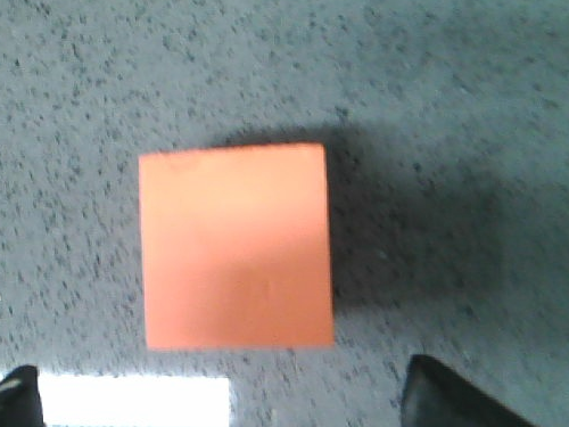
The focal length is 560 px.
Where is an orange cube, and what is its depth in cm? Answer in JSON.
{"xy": [237, 268], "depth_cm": 17.7}
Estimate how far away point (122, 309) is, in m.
0.24
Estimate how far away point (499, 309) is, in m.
0.23
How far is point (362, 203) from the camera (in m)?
0.23
